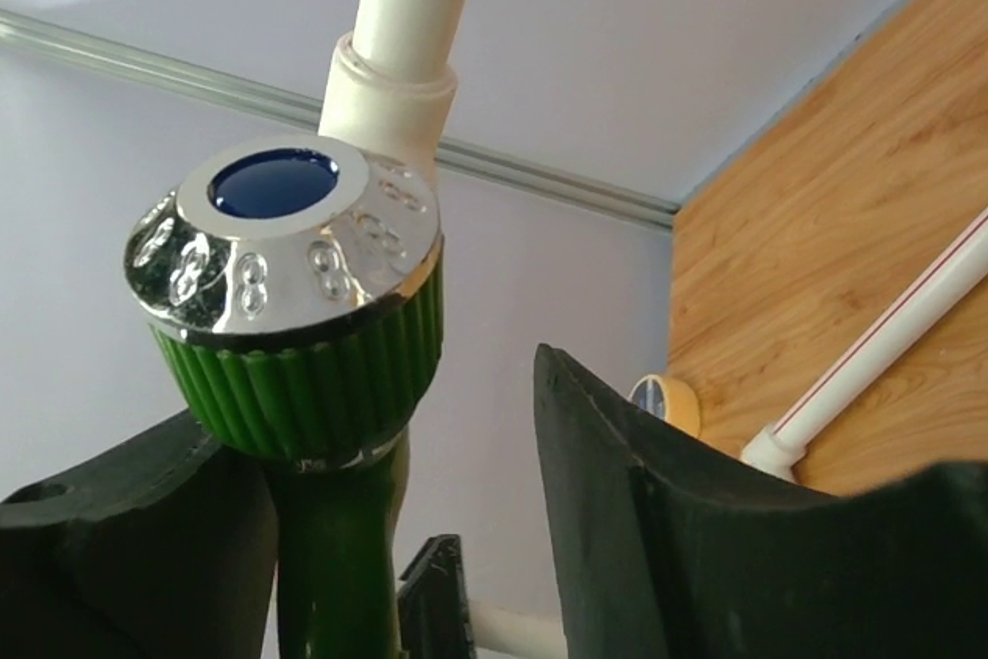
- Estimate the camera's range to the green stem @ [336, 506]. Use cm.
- roughly 10.0 centimetres
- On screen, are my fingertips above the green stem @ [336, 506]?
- yes
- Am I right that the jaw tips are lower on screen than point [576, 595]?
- no
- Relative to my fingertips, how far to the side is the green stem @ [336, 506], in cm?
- 0.6 centimetres to the left
